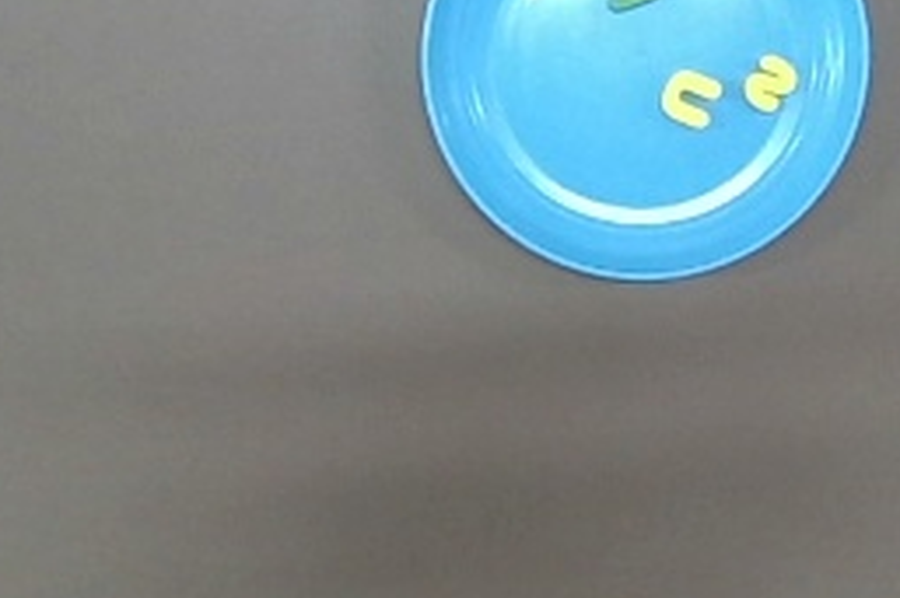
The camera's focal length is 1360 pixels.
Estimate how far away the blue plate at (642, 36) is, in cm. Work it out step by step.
Real span ~ 19.7 cm
Edge pixels: (421, 57), (866, 57)
Apparent span = 866 - 421 = 445 px
Depth = focal length * real span / apparent span = 1360 * 19.7 / 445 = 60.2 cm
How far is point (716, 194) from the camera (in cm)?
62.0
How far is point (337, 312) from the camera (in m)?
0.635
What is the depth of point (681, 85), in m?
0.615
